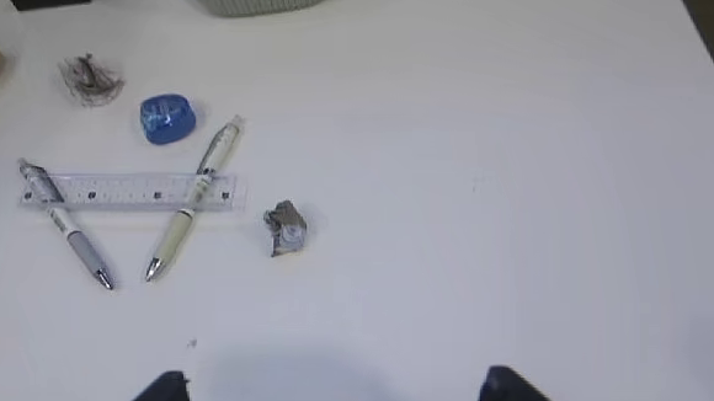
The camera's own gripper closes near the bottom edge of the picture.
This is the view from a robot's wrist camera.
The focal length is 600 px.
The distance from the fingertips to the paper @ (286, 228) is 27.5 cm.
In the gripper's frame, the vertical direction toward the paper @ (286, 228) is down.
